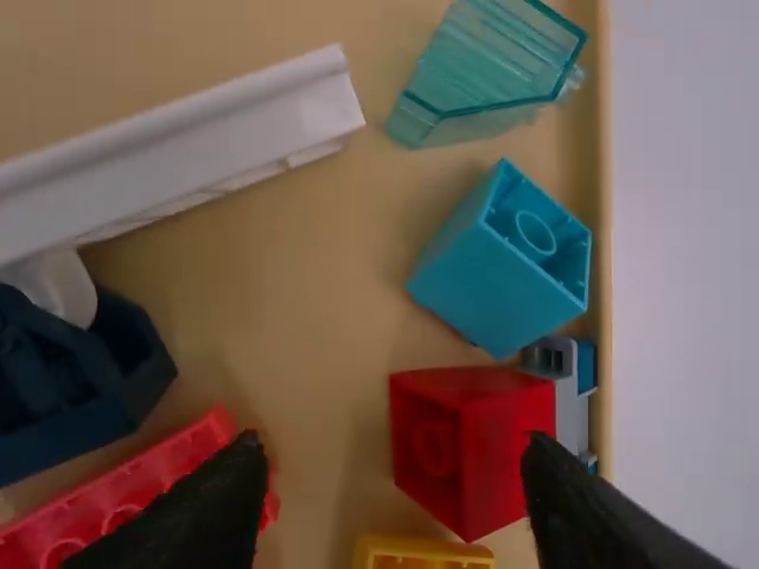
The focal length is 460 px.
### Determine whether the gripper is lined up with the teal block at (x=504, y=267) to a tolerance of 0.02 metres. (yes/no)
no

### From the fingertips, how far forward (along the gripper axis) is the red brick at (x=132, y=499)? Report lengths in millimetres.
9 millimetres

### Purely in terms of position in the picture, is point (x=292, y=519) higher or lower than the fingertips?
lower

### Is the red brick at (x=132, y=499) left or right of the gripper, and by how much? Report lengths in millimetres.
left: 64 millimetres

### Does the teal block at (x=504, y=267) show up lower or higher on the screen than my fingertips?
higher

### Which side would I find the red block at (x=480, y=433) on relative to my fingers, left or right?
right

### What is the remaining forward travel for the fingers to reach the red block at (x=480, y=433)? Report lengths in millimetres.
9 millimetres

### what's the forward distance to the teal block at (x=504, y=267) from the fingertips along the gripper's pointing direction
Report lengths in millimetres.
24 millimetres

